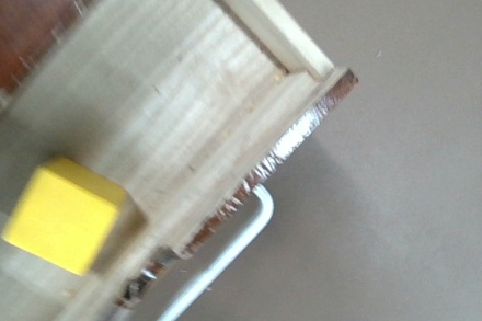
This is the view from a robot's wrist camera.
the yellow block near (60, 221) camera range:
24.6 centimetres.
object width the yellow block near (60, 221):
5.2 centimetres.
